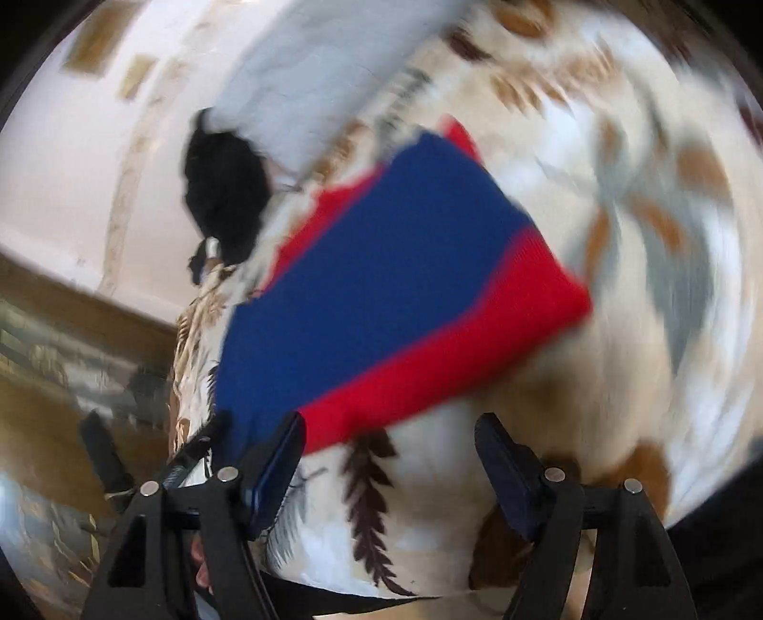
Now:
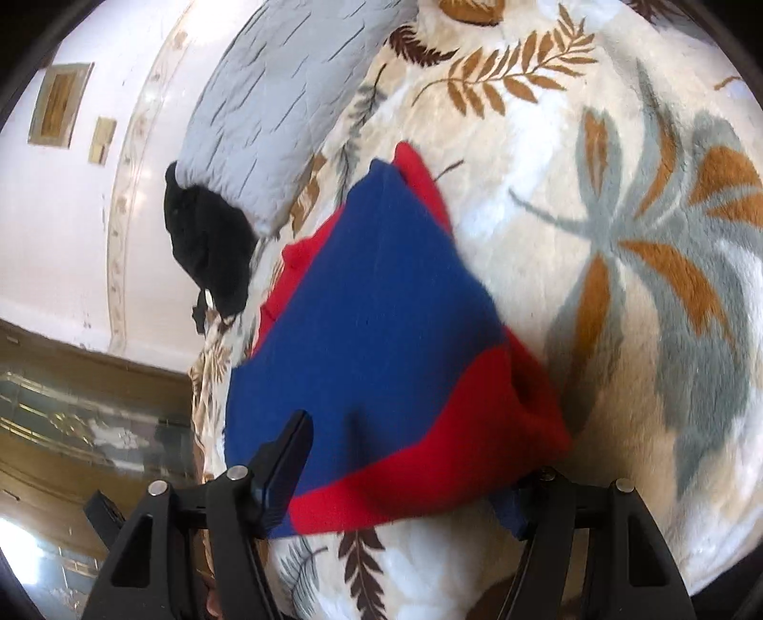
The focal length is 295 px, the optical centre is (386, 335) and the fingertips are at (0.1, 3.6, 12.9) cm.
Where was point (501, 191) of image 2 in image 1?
[532, 161]
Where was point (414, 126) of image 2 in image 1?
[460, 106]
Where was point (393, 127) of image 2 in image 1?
[439, 105]
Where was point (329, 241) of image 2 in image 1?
[363, 192]
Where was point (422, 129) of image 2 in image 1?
[467, 109]
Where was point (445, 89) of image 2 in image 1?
[490, 82]
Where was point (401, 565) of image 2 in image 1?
[414, 472]
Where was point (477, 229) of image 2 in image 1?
[510, 185]
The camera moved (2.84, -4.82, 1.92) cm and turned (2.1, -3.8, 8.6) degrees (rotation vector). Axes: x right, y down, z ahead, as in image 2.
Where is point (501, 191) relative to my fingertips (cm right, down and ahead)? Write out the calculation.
In image 1: (532, 161)
Lens distortion: too large to triangulate
Depth ≈ 13.0 cm
Right of the camera ≈ 5.9 cm
Down from the camera ≈ -7.4 cm
Offset = (right, down, depth) − fingertips = (5.9, -7.4, 13.0) − (0.1, 3.6, 12.9) = (5.8, -11.0, 0.1) cm
If I closed now, would that point be between the fingertips? no
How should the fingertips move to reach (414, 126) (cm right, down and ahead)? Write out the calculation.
In image 1: (460, 106)
Lens distortion: too large to triangulate
Depth ≈ 20.6 cm
Right of the camera ≈ 2.4 cm
Down from the camera ≈ -18.0 cm
Offset = (right, down, depth) − fingertips = (2.4, -18.0, 20.6) − (0.1, 3.6, 12.9) = (2.3, -21.6, 7.7) cm
If I closed now, would that point be between the fingertips? no
